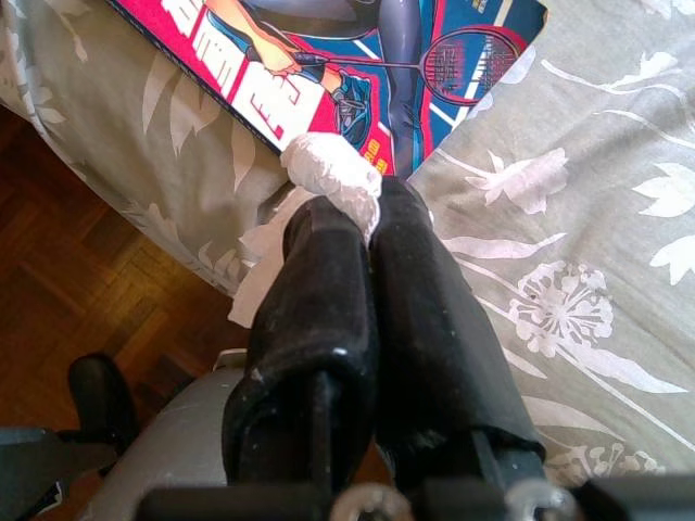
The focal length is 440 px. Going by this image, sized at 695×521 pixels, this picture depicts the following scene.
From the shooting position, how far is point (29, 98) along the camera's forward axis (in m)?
0.274

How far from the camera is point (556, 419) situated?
10.34 inches

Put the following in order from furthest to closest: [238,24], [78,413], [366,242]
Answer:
[78,413] → [238,24] → [366,242]

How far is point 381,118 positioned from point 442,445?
20.3 cm

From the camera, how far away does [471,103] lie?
24.1 cm

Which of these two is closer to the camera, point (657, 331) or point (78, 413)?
point (657, 331)

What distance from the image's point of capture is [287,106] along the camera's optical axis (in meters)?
0.240

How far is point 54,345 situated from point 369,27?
680mm

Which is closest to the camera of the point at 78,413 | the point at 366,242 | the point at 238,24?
the point at 366,242

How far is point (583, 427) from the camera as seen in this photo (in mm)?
262

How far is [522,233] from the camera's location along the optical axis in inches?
10.22

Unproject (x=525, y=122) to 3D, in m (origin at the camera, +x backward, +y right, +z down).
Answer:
(-0.255, 0.108, -0.077)

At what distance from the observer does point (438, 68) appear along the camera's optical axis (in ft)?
0.790

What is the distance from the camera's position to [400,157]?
0.240m

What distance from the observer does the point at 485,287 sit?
0.261 meters

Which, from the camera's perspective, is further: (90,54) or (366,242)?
(90,54)

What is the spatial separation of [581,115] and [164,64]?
24.7cm

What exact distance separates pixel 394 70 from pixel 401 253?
7.96 inches

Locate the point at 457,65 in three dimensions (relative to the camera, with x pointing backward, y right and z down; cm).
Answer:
(-24.1, 6.4, -10.4)

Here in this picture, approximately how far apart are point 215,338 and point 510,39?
575mm

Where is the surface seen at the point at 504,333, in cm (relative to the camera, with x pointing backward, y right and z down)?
(-26.2, 9.8, 4.9)

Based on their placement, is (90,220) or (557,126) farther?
(90,220)

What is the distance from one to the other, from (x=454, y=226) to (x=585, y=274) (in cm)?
8.9
